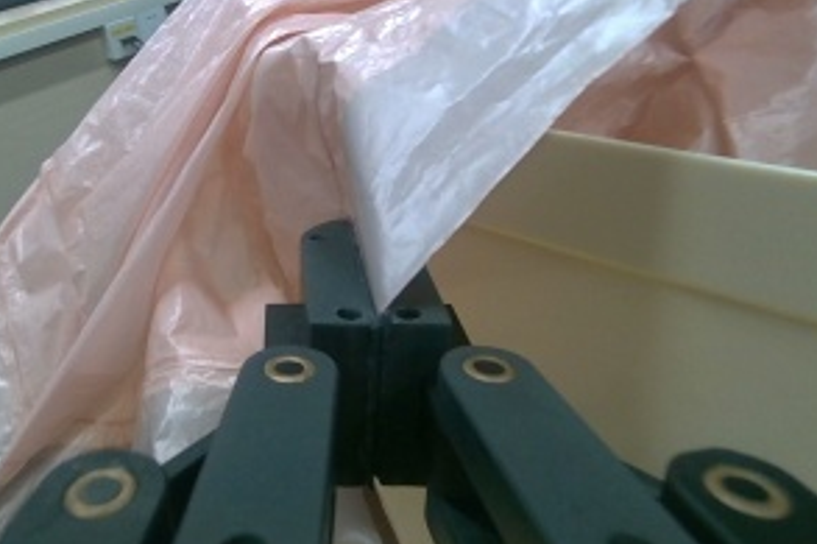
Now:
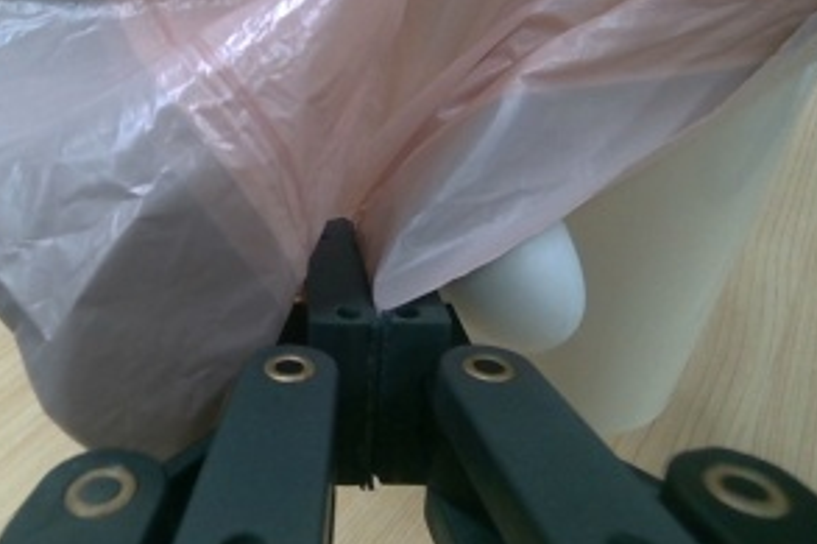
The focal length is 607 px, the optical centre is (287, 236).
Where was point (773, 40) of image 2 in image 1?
out of view
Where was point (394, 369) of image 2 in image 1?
on the gripper
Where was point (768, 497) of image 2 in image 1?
on the gripper
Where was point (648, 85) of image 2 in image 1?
out of view
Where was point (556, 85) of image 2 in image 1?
out of view
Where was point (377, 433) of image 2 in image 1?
on the gripper
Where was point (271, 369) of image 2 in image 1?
on the gripper
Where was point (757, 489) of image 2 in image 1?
on the gripper
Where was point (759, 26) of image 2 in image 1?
out of view
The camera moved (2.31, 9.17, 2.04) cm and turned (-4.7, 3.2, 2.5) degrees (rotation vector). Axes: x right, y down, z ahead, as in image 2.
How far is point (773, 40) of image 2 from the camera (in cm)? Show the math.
Same point in image 1: out of view, so can't triangulate
Depth ≈ 8.8 cm
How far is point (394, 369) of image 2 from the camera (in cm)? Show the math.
Same point in image 1: it moves with the camera, so can't triangulate
Depth ≈ 7.9 cm
